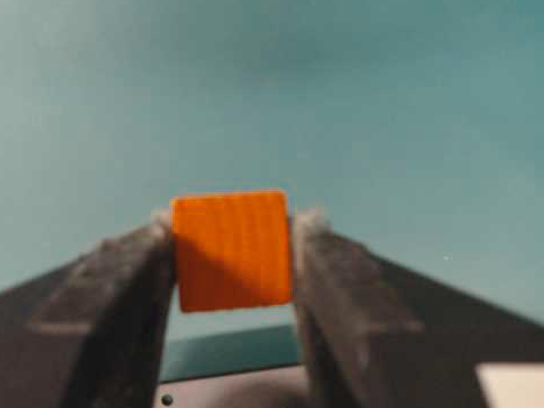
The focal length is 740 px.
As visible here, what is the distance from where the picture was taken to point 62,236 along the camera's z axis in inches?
12.97

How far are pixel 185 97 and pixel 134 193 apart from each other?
4.9cm

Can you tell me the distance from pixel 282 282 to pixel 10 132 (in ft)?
0.732

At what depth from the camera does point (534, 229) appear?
0.329 m

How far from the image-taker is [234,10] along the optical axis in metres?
0.333

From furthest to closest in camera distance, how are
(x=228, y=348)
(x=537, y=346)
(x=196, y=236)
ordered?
(x=228, y=348), (x=196, y=236), (x=537, y=346)

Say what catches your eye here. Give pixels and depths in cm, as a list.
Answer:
- teal table (390,70): 33.2 cm
- small orange cube block (231,250): 14.9 cm

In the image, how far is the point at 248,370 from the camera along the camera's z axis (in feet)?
1.039

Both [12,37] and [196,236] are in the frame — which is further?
[12,37]

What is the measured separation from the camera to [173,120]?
0.331 m

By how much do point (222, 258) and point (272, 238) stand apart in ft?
0.036

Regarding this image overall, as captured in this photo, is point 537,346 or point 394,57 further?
point 394,57

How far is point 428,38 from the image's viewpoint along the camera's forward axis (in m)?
0.333

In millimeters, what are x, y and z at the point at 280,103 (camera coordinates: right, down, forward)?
(4, -45, 331)

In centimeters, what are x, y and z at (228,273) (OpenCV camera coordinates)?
(-0.9, 1.4, 14.9)

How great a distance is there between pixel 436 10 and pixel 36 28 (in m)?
0.180

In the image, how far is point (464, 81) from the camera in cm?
33.2

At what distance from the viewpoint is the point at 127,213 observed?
0.330 meters
